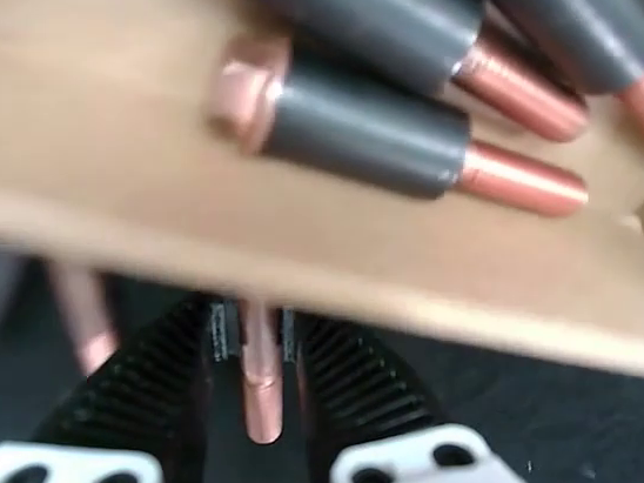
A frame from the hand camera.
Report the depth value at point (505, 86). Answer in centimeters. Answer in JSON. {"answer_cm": 9.0}
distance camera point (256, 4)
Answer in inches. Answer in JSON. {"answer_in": 3.7}
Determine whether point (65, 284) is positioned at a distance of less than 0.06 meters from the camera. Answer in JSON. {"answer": false}
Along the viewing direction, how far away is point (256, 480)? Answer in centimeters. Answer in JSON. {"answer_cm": 17.1}
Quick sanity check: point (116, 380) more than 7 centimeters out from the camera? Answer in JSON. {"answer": true}
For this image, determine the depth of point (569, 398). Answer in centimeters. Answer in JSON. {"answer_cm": 14.1}
